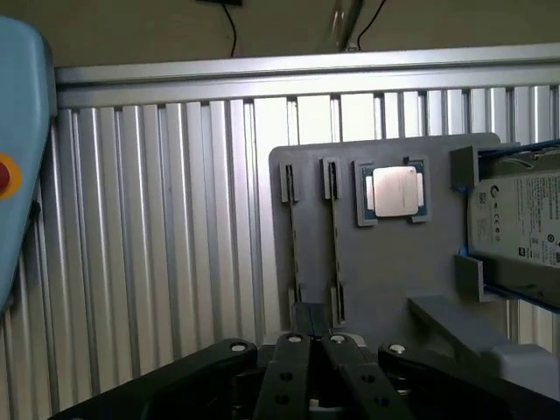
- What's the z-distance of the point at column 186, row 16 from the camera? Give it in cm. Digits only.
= 115.3
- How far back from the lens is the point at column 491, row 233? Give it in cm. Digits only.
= 26.9
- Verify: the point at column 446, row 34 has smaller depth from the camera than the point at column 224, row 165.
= no
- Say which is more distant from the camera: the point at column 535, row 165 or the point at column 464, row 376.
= point at column 535, row 165
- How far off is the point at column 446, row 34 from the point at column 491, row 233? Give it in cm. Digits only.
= 114.5
